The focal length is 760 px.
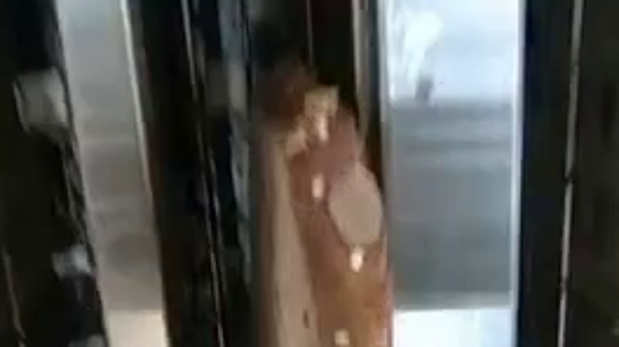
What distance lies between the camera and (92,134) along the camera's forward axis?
0.372 ft

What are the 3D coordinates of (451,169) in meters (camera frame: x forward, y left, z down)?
(0.123, -0.022, 0.000)

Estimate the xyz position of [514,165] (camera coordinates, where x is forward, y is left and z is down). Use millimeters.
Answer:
(124, -31, -1)

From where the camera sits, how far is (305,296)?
101 millimetres

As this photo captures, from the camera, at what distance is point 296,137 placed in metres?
0.102

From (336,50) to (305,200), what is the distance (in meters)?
0.032

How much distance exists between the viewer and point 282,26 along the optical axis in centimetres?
12.6

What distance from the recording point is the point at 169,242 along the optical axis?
0.122 m

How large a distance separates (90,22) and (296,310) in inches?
2.00

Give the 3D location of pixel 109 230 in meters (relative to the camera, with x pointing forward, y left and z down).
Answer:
(0.117, 0.032, 0.009)

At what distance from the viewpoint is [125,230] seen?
0.385 ft

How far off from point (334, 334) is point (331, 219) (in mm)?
15

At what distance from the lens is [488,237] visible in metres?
0.126

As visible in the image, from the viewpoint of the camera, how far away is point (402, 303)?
0.417ft

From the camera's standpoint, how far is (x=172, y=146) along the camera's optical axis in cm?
12.2
